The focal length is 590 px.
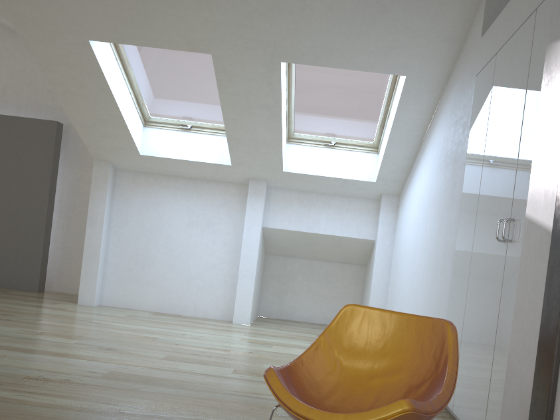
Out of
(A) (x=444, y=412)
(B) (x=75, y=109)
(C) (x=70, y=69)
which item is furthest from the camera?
(B) (x=75, y=109)

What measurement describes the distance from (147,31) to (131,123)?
5.37ft

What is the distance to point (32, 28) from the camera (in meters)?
5.16

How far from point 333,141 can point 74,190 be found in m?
3.71

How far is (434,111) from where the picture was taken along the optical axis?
537 cm

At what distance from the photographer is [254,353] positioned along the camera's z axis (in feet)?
16.6

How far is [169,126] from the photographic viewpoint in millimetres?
6844

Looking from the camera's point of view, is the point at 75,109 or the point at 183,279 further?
the point at 183,279

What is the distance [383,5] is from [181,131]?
10.4 feet

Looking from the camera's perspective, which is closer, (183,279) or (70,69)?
(70,69)

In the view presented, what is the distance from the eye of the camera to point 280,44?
16.0 feet

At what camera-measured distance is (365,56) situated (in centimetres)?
485

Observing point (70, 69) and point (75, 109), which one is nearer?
point (70, 69)

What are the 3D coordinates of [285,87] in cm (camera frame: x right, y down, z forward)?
(5, -117, 577)

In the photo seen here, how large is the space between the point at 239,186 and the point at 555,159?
5330 millimetres

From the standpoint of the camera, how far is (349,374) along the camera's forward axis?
2.43 m

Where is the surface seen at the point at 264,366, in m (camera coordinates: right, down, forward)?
(-0.13, 1.22, 4.54)

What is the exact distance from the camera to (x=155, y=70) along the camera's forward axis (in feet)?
19.9

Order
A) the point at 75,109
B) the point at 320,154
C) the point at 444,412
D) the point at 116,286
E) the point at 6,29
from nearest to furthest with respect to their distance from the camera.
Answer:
the point at 444,412, the point at 75,109, the point at 320,154, the point at 116,286, the point at 6,29

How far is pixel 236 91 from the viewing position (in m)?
5.52

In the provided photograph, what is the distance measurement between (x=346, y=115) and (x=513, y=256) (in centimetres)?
375

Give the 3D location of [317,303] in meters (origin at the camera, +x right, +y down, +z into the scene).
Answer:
(0.51, 1.25, 7.82)

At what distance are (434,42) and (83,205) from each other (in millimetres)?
5354
